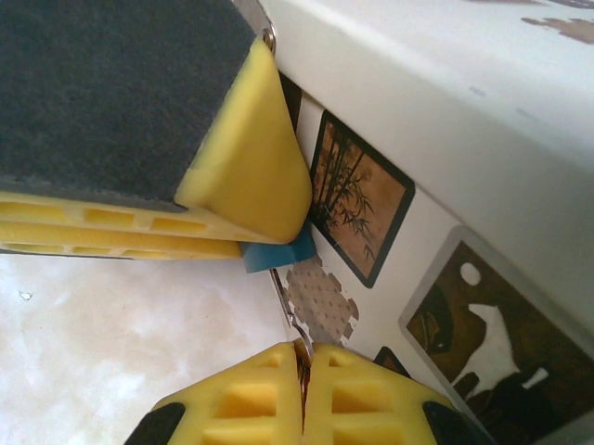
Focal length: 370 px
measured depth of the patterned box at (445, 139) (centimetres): 5
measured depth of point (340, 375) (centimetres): 7
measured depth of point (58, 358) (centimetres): 15
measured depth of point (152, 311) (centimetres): 17
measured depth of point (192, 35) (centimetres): 6
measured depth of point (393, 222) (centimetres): 7
